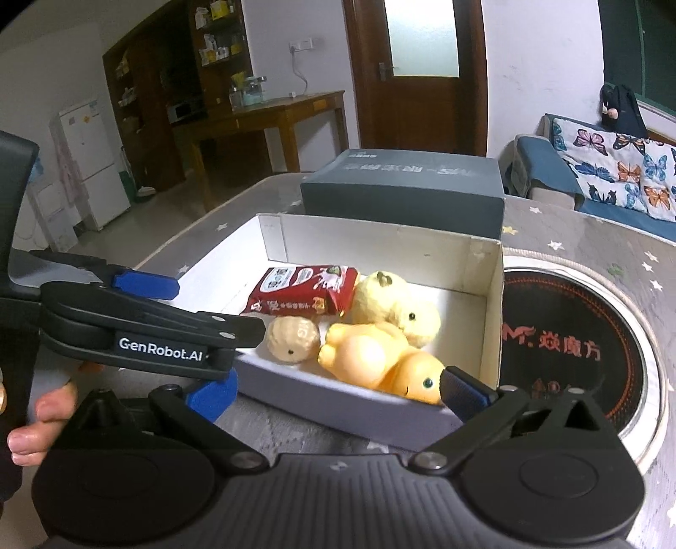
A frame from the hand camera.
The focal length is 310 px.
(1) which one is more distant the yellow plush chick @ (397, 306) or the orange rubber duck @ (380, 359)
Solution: The yellow plush chick
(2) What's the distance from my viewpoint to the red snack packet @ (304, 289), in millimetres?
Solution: About 231 millimetres
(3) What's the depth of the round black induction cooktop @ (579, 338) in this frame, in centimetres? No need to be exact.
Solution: About 24 centimetres
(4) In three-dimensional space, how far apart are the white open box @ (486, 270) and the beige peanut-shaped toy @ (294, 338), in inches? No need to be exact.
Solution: About 7 inches
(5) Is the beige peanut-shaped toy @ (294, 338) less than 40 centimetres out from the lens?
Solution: Yes
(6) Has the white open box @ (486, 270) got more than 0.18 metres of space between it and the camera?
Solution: Yes
